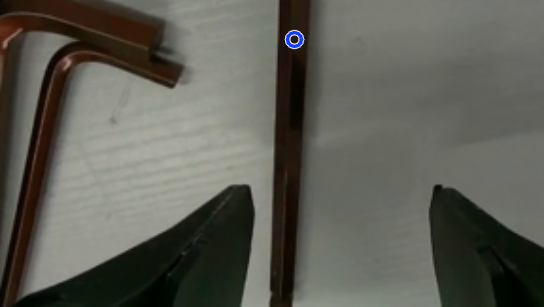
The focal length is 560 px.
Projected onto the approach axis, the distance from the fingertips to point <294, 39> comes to 0.03 metres.
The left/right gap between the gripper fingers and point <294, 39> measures 0.01 metres to the left.
